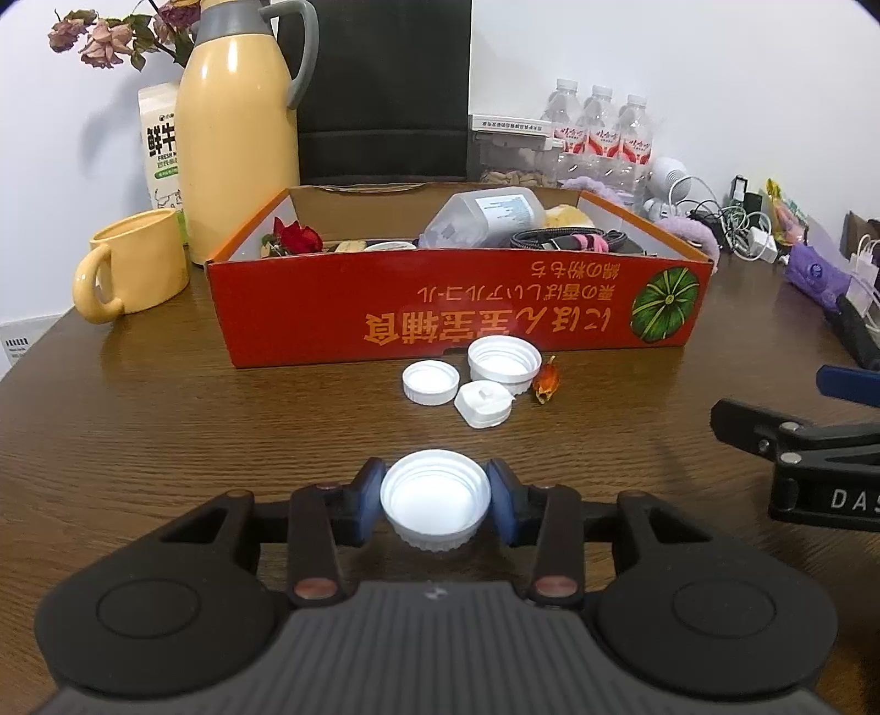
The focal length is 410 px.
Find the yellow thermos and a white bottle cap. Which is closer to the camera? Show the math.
Yellow thermos: at (236, 126), depth ≈ 31.0 cm
White bottle cap: at (434, 498), depth ≈ 13.2 cm
Depths: 13.2 < 31.0
Closer: white bottle cap
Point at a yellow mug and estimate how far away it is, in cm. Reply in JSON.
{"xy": [128, 269], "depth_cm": 27.8}
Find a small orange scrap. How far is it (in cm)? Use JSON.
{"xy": [547, 379], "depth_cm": 21.8}
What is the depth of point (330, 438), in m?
0.191
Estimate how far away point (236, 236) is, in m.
0.231
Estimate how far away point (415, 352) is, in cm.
24.5
